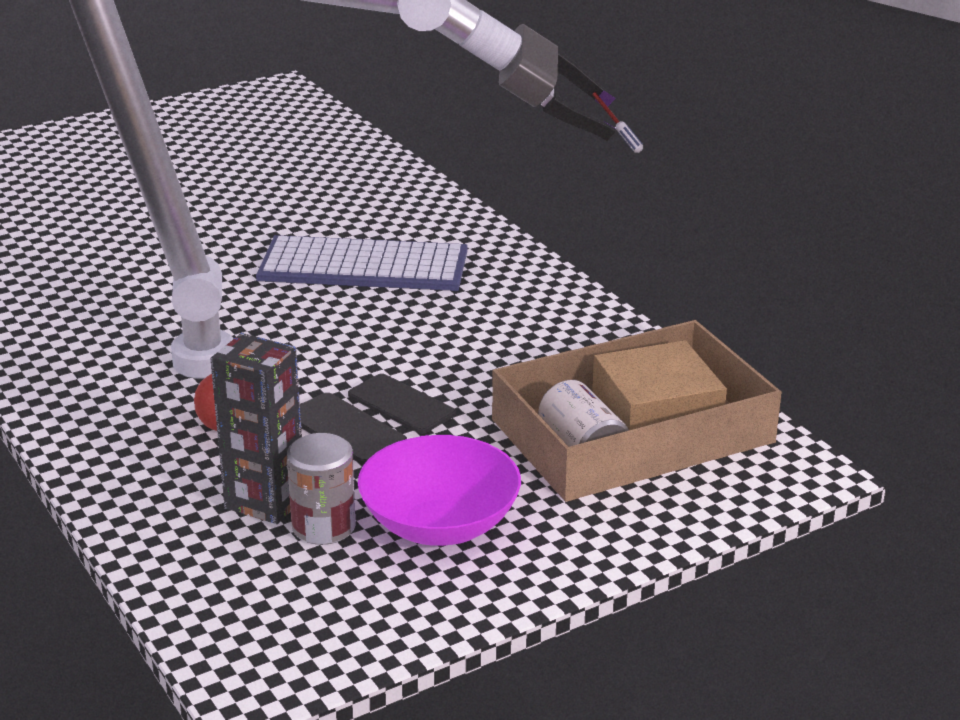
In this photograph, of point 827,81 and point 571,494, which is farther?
point 827,81

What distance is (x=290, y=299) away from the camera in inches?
93.69

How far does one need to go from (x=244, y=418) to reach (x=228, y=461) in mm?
72

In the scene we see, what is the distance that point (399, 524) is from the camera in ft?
5.953

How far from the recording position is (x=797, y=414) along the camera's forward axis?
10.910 feet

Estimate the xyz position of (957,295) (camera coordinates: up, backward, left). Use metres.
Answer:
(0.148, -3.762, -1.098)

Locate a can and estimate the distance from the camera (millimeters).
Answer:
(578, 414), 1982 millimeters

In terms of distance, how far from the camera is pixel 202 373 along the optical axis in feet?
7.155

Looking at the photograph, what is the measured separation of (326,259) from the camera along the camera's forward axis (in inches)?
96.53

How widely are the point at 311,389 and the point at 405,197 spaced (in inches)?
23.83

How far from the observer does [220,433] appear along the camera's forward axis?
6.166ft

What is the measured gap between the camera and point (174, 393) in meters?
2.157

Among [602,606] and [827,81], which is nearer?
[602,606]

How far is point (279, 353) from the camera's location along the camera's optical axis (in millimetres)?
1837

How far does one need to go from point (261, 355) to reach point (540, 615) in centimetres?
42.4

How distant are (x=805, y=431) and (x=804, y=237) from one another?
2010 mm

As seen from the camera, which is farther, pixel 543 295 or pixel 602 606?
pixel 543 295

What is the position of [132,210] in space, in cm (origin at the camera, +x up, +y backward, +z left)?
(24.1, -263.5, 55.9)
